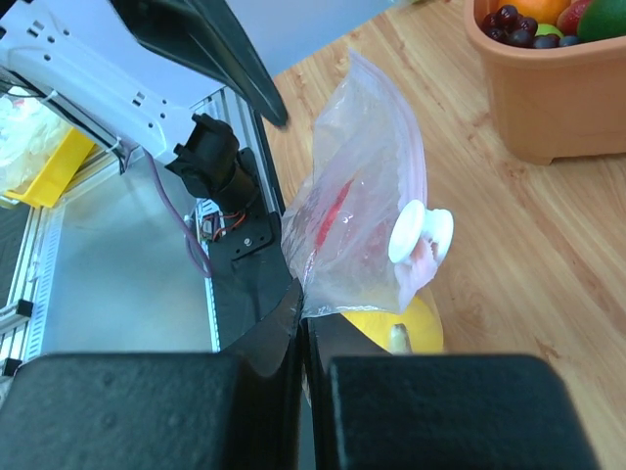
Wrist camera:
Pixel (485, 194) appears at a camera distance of 424 millimetres.
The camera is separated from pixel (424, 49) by 571 millimetres.
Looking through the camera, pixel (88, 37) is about 627 millimetres away.
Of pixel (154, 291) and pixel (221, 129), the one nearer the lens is pixel (221, 129).
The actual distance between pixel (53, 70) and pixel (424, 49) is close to 488 millimetres.
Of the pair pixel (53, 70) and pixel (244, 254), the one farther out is pixel (244, 254).
